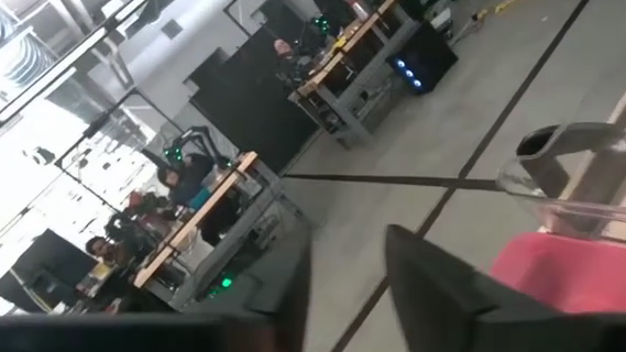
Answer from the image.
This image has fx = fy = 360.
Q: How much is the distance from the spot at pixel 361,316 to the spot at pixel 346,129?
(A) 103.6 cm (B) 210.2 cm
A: B
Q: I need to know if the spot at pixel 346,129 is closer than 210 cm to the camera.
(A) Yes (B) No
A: B
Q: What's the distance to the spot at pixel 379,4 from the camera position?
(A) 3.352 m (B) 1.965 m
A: A
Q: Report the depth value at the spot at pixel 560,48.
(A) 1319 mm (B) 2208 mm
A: B
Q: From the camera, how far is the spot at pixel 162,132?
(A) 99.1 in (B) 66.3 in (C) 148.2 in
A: C
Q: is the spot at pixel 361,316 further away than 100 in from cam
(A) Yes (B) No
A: B
